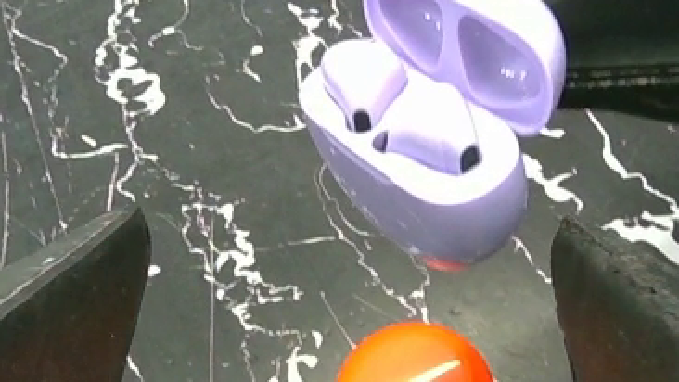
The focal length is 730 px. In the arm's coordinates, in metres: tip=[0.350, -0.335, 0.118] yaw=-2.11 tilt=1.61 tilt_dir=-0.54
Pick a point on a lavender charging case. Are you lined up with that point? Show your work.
Lavender charging case: pixel (418, 108)
Spot straight below the gripper: (344, 234)
Gap right in the image ~ 0.019 m
Gap up in the image ~ -0.003 m
Image right, in the arm's axes = (cos(yaw), sin(yaw)) = (cos(-2.11), sin(-2.11)) = (-0.513, -0.858)
Image up, in the arm's axes = (-sin(yaw), cos(yaw)) = (0.858, -0.513)
Move = gap right * image right + gap up * image up = 0.019 * (-0.513, -0.858) + (-0.003) * (0.858, -0.513) = (-0.012, -0.015) m
New position = tip + move = (0.350, -0.335) + (-0.012, -0.015) = (0.338, -0.350) m
Distance to move = sqrt((-0.012)**2 + (-0.015)**2) = 0.019 m
Lined up (within 0.02 m)? 0.019 < 0.02, so yes
